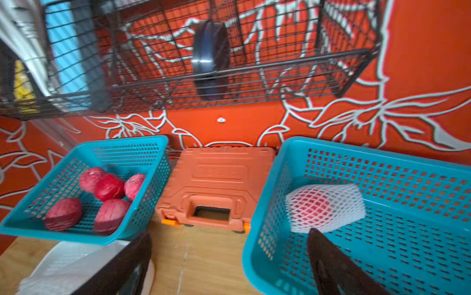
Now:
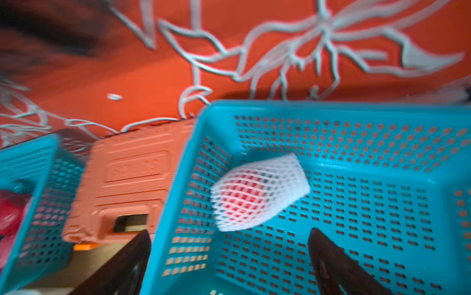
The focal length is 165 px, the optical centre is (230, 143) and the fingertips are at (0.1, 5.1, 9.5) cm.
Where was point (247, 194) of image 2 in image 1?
[316, 206]
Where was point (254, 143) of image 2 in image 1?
[316, 173]
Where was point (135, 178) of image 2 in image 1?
[220, 178]
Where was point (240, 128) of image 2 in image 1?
[309, 159]
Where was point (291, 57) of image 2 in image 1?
[354, 120]
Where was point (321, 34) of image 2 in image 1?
[377, 110]
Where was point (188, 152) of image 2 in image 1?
[277, 165]
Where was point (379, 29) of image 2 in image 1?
[417, 115]
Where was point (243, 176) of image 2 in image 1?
[312, 192]
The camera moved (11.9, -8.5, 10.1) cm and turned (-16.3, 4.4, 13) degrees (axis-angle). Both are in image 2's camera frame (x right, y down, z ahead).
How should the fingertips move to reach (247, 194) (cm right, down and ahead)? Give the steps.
Match in image 1: (316, 206)
Lens distortion: small
Corrected for the turn = (316, 206) rotated by (16.3, -4.4, -13) degrees = (303, 138)
Disparity in x = 303 - 247 = 56 px
Pixels from centre = 303 - 230 = 73 px
Depth = (focal length × move right - pixels from centre × move ahead) / disparity = (165 × 11.9 - 73 × 10.1) / 56 = (1963.5 - 737.3) / 56 = 1226.2 / 56 = 21.9 cm
Right of the camera ≈ 2.3 cm
Down from the camera ≈ 6.3 cm
Offset = (right, down, depth) - fingertips = (2.3, 6.3, 21.9) - (0.1, 5.1, 9.5) = (2.2, 1.2, 12.4) cm
Between the fingers? no
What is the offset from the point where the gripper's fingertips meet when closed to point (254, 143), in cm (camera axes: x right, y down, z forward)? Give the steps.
Match in image 1: (316, 173)
Lens distortion: small
Corrected for the turn = (316, 173) rotated by (16.3, -4.4, -13) degrees = (300, 108)
Disparity in x = 300 - 254 = 46 px
Pixels from centre = 300 - 230 = 70 px
Depth = (focal length × move right - pixels from centre × move ahead) / disparity = (165 × 11.9 - 70 × 10.1) / 46 = (1963.5 - 707) / 46 = 1256.5 / 46 = 27.3 cm
Right of the camera = (x - centre x) × depth / focal length = (254 - 230) × 27.3 / 165 = 4.0 cm
Down from the camera = (y - centre y) × depth / focal length = (143 - 143) × 27.3 / 165 = 0.0 cm
Offset = (right, down, depth) - fingertips = (4.0, 0.0, 27.3) - (0.1, 5.1, 9.5) = (3.9, -5.1, 17.8) cm
Between the fingers? no
